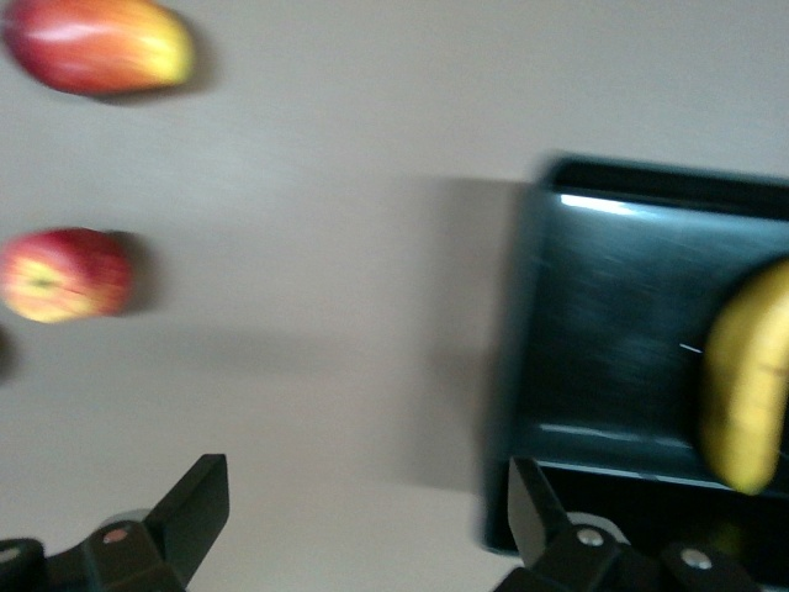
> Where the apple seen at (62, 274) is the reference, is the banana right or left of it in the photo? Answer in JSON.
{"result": "right"}
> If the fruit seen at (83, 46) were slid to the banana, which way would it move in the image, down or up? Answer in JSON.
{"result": "down"}
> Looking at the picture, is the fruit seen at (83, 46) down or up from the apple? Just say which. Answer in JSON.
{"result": "up"}
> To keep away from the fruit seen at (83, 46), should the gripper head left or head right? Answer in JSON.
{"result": "right"}
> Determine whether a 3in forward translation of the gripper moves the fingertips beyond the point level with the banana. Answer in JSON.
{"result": false}
